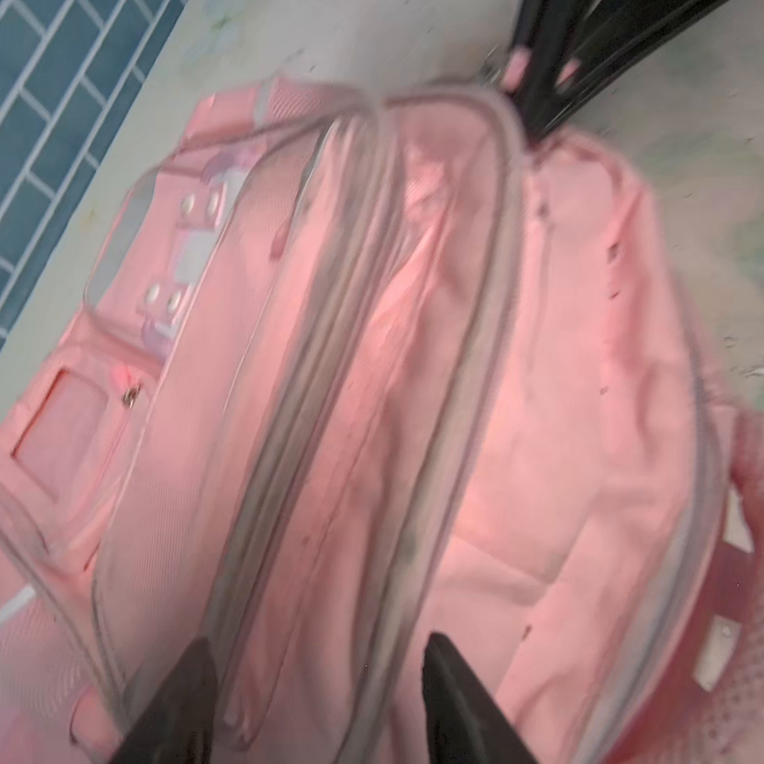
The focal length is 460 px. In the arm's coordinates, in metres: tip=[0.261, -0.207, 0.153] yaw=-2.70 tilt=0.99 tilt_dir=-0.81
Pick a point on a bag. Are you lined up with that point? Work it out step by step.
Bag: at (377, 415)
Going straight down, the gripper lands at: (450, 639)
Error right in the picture ≈ 0.006 m, ignoring height (the point only appears left of the landing spot because of the viewpoint)
Error up in the picture ≈ 0.060 m
Picture right, in the arm's axes = (cos(yaw), sin(yaw)) = (cos(-2.70), sin(-2.70)) = (-0.904, -0.427)
Picture up, in the arm's axes = (-sin(yaw), cos(yaw)) = (0.427, -0.904)
Move = error right × picture right + error up × picture up = 0.006 × (-0.904, -0.427) + 0.060 × (0.427, -0.904) = (0.020, -0.057) m
Goal = tip + move = (0.261, -0.207) + (0.020, -0.057) = (0.281, -0.264) m
Distance to move = √(0.020² + (-0.057)²) = 0.060 m
Lined up (within 0.02 m)? 0.060 ≥ 0.02, so no
